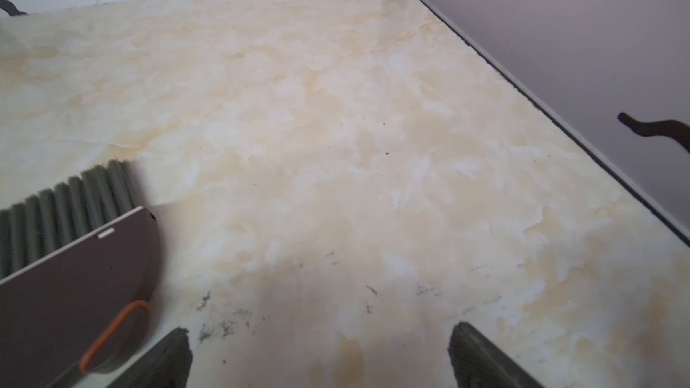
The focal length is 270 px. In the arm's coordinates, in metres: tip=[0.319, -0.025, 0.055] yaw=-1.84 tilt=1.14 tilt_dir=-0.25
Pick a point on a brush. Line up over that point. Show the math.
Brush: at (42, 291)
Where the gripper would land: (320, 358)
Offset right in the picture ~ -0.137 m
Offset up in the picture ~ 0.027 m
Picture right, in the arm's axes = (cos(yaw), sin(yaw)) = (cos(-1.84), sin(-1.84)) = (-0.266, -0.964)
Picture up, in the arm's axes = (-sin(yaw), cos(yaw)) = (0.964, -0.266)
Move = offset right * picture right + offset up * picture up = -0.137 * (-0.266, -0.964) + 0.027 * (0.964, -0.266) = (0.062, 0.125) m
Goal = tip + move = (0.319, -0.025) + (0.062, 0.125) = (0.381, 0.100) m
Length of the move = sqrt(0.062**2 + 0.125**2) = 0.140 m
Lined up before moving (within 0.02 m)? 0.140 >= 0.02, so no
